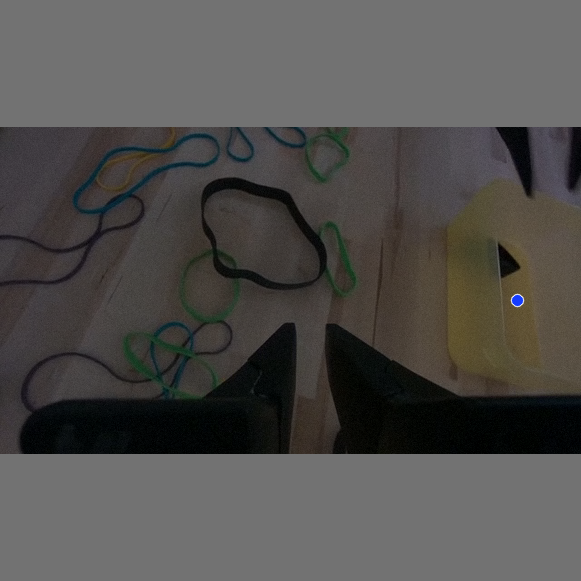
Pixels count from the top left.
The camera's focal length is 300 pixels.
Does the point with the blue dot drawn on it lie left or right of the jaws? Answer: right
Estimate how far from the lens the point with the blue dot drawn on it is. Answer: 0.320 metres
